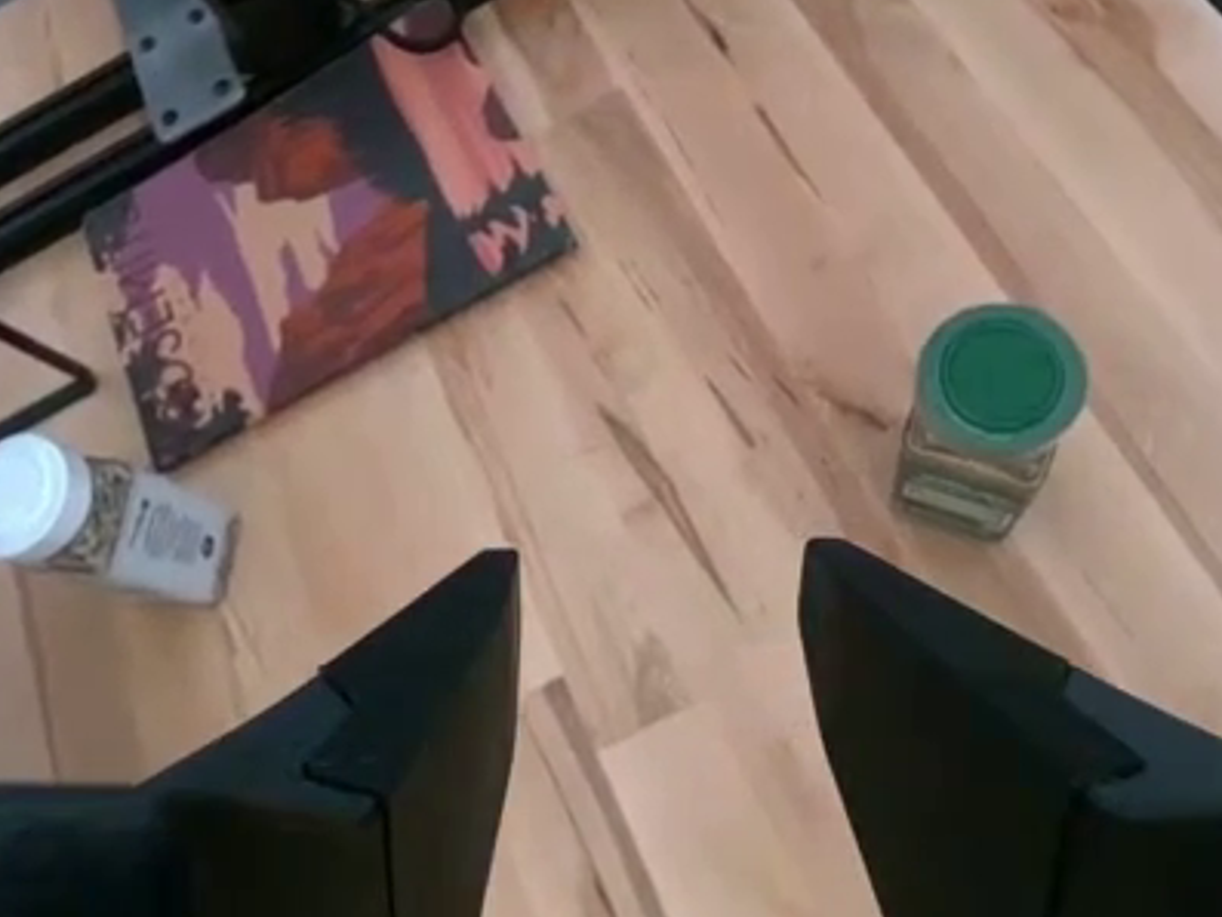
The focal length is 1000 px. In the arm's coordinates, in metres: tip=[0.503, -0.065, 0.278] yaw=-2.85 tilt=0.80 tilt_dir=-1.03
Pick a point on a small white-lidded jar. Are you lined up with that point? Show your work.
Small white-lidded jar: at (66, 512)
Going straight down, the gripper lands at: (809, 776)
Offset right in the picture ≈ -0.232 m
Offset up in the picture ≈ 0.081 m
Picture right, in the arm's axes = (cos(yaw), sin(yaw)) = (cos(-2.85), sin(-2.85)) = (-0.958, -0.287)
Picture up, in the arm's axes = (-sin(yaw), cos(yaw)) = (0.287, -0.958)
Move = offset right · picture right + offset up · picture up = -0.232 · (-0.958, -0.287) + 0.081 · (0.287, -0.958) = (0.246, -0.011) m
Target = tip + move = (0.503, -0.065) + (0.246, -0.011) = (0.749, -0.076) m
Distance to move = √(0.246² + (-0.011)²) = 0.246 m
Lined up (within 0.02 m)? 0.246 ≥ 0.02, so no
